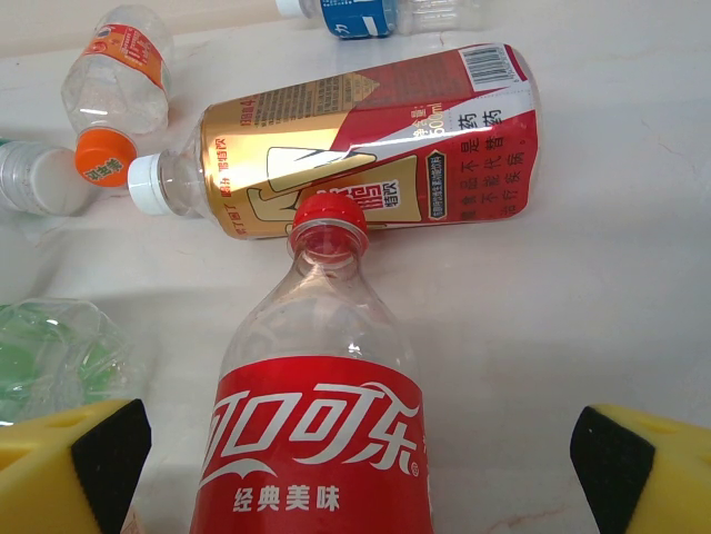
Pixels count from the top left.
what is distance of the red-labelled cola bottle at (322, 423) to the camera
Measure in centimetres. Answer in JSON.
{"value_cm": 10.1}

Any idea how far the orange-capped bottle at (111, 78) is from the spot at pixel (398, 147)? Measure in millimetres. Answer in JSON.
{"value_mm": 199}

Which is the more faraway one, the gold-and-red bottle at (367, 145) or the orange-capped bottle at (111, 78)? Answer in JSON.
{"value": "orange-capped bottle"}

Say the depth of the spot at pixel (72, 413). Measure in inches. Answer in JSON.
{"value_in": 3.3}

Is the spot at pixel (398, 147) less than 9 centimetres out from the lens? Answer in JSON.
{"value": false}

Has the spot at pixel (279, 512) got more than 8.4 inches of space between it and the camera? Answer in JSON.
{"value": false}

